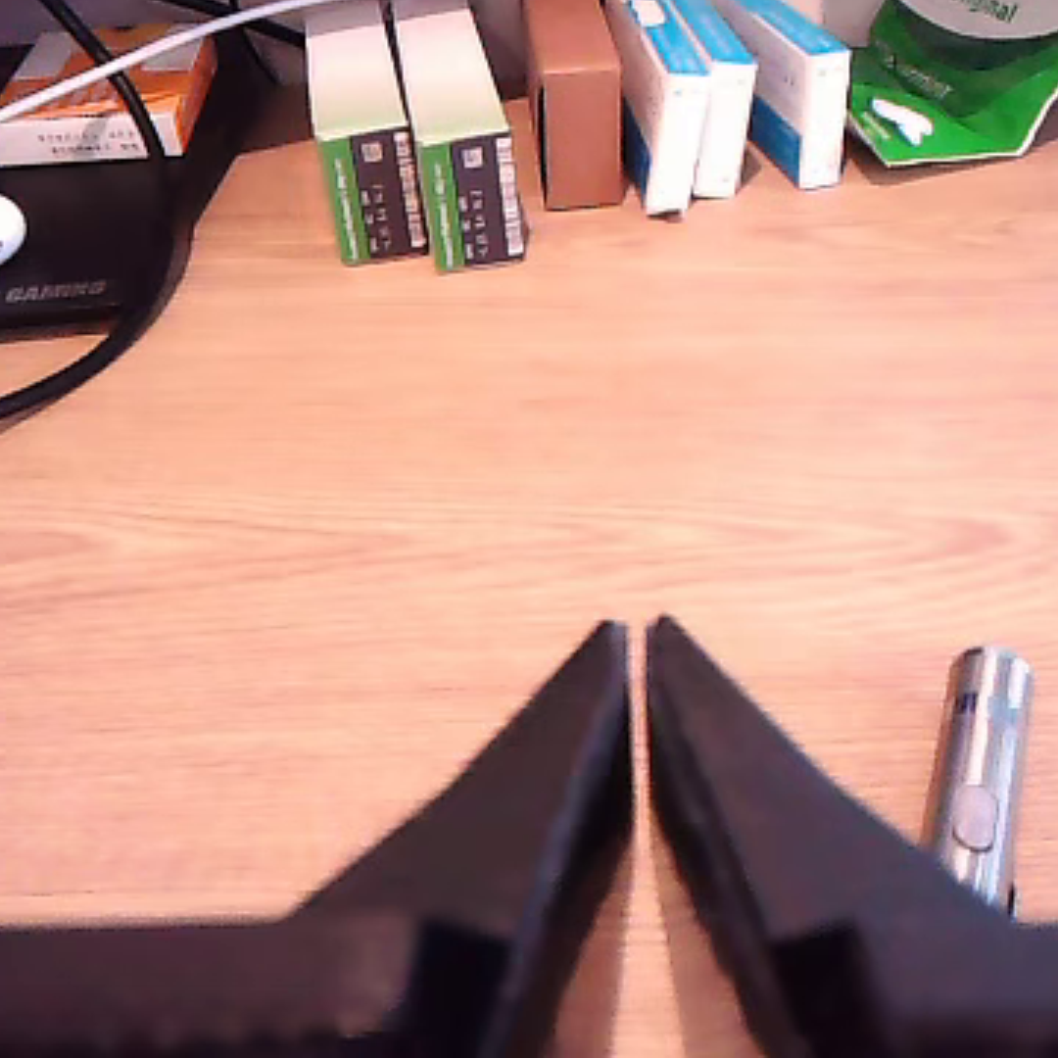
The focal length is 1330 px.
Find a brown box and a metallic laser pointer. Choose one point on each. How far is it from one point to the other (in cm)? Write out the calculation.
Brown box: pixel (571, 89), depth: about 46.5 cm
Metallic laser pointer: pixel (980, 771), depth: about 26.0 cm
Gap in the image plane: about 19.7 cm
Depth gap = 46.5 - 26.0 = 20.5 cm
Straight-line distance = sqrt(gap in the image plane^2 + depth gap^2) = sqrt(19.7^2 + 20.5^2) = 28.4 cm
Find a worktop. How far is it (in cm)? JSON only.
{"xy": [806, 415], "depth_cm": 37.4}
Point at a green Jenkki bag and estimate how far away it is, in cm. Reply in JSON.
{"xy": [980, 45], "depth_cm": 53.0}
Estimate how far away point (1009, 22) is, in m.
0.52
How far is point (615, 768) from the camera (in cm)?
11.0
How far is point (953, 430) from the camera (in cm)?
36.4
